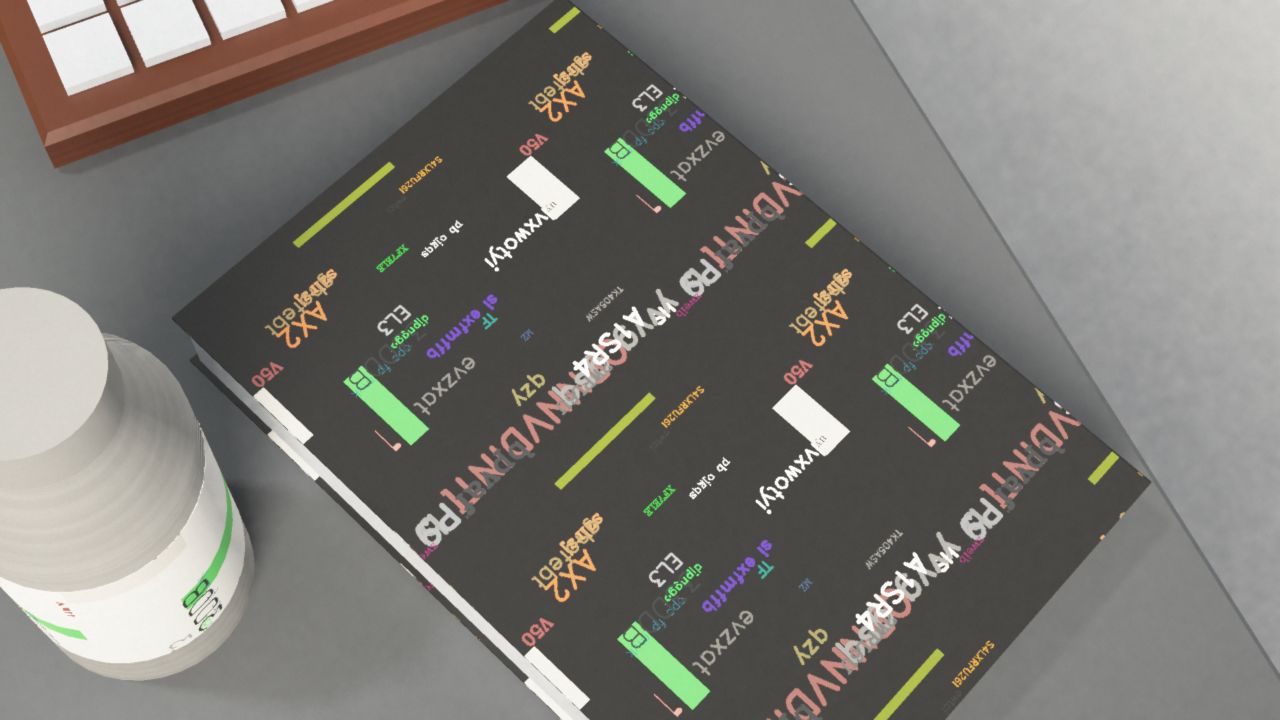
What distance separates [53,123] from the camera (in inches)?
15.91

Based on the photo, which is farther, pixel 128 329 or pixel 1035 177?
pixel 1035 177

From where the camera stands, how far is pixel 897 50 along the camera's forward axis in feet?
3.342

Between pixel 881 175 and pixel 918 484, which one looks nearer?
pixel 918 484

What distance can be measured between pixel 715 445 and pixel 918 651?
0.060 meters

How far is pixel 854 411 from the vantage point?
0.377 metres

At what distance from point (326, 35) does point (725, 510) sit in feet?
0.503

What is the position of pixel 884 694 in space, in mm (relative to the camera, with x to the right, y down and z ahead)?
(49, 67, 352)

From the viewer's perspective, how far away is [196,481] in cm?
31.3

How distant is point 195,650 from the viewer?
14.26 inches

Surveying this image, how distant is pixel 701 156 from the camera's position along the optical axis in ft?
1.314

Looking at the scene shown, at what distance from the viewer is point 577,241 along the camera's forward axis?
1.278ft

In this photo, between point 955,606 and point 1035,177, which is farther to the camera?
point 1035,177

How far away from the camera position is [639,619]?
1.165ft

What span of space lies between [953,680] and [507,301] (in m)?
0.124

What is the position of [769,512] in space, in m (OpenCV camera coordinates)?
(0.027, 0.032, 0.366)

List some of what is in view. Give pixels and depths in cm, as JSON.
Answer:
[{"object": "book", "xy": [653, 407], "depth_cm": 37.4}]

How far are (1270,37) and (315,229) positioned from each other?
0.463 metres
